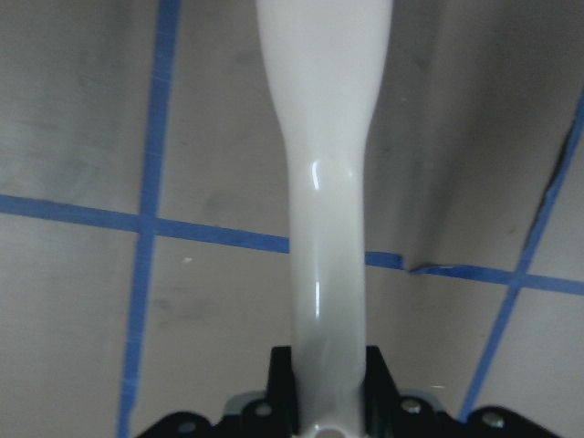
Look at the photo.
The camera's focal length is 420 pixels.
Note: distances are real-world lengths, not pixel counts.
Query: Please determine how far apart the spot at pixel (x=536, y=271) and the spot at pixel (x=209, y=356) are. Tell me briefly.
Result: Roughly 8.7 inches in a straight line.
Query: Please determine how far apart the spot at pixel (x=399, y=425) and the spot at pixel (x=92, y=115) are. Tell me briefly.
Result: Roughly 7.6 inches in a straight line.
Query: Please determine how far apart the spot at pixel (x=142, y=20) and the spot at pixel (x=14, y=211) are. Tell me briefly.
Result: Roughly 4.6 inches in a straight line.
Query: How much greater is the camera distance to the spot at pixel (x=30, y=176) than to the spot at pixel (x=399, y=425)? Answer in a sentence.
Result: The spot at pixel (x=30, y=176) sits 4.2 inches further back.
